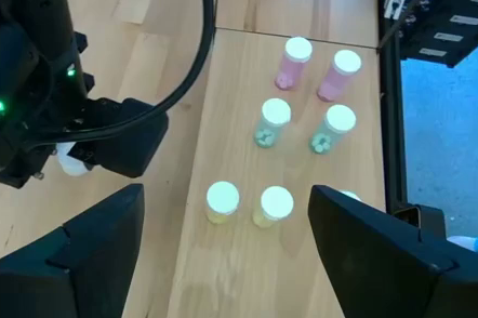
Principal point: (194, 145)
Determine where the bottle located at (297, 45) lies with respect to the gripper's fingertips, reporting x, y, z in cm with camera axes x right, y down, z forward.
(9.3, -11.7, 23.9)
